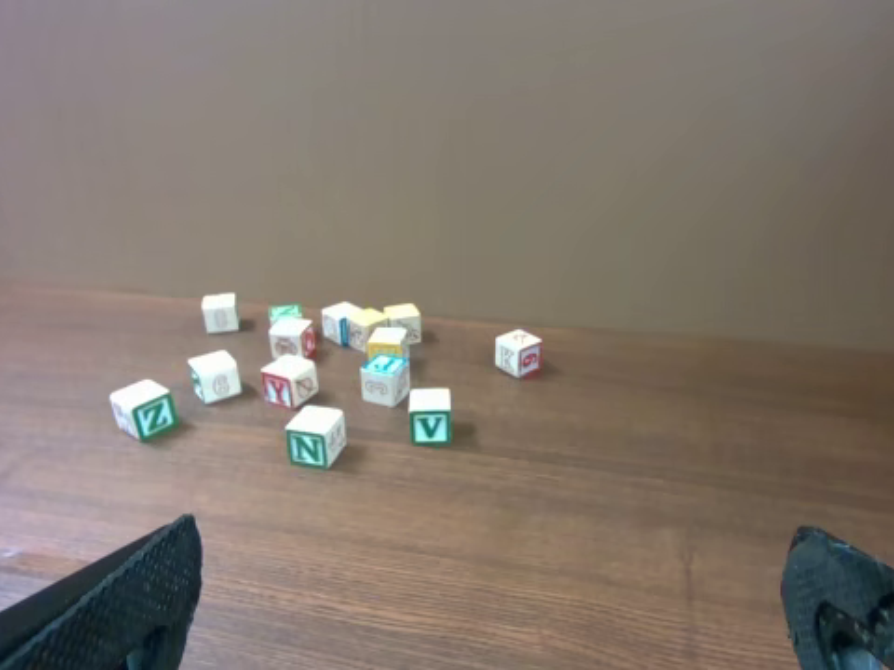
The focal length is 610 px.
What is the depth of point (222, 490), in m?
0.392
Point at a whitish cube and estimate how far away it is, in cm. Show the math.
Position in the image: (384, 371)
Opposite edges: (385, 354), (385, 404)
Size in pixels = 404 − 354 = 50 px
Actual size ≈ 4.1 cm
Distance = focal length × actual size / size in pixels = 610 × 4.1 / 50 = 50.0 cm
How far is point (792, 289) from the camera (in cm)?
58.7
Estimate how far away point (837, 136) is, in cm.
52.5
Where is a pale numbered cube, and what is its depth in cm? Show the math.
Position in the image: (289, 373)
Opposite edges: (263, 381), (317, 381)
Size in pixels = 317 − 263 = 54 px
Actual size ≈ 4.2 cm
Distance = focal length × actual size / size in pixels = 610 × 4.2 / 54 = 47.4 cm
